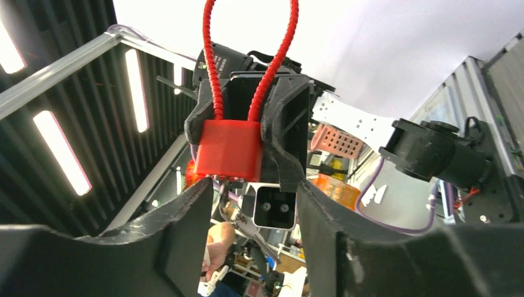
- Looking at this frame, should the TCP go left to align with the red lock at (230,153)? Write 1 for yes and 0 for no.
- 1
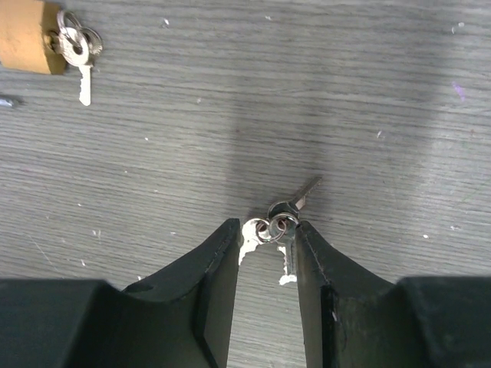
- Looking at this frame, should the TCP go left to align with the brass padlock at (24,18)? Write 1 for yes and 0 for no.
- 1
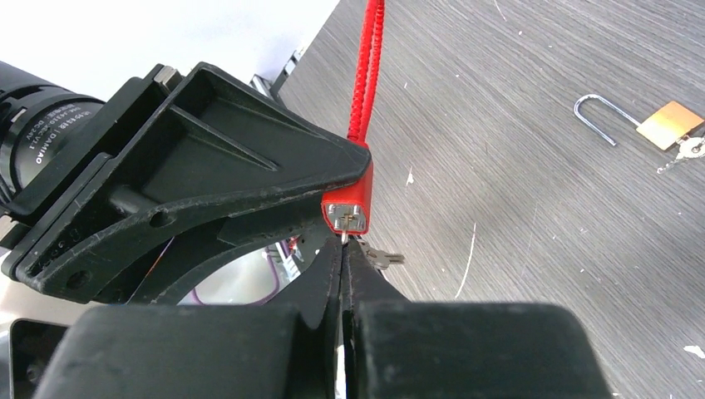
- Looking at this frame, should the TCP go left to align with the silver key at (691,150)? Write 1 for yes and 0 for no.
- 0
